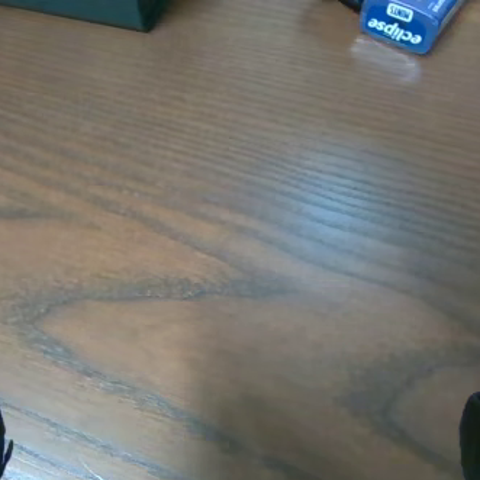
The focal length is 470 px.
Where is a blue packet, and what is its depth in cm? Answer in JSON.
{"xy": [405, 22], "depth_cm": 23.2}
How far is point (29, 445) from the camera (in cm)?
17.0
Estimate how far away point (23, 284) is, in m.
0.20
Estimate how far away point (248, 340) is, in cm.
18.3
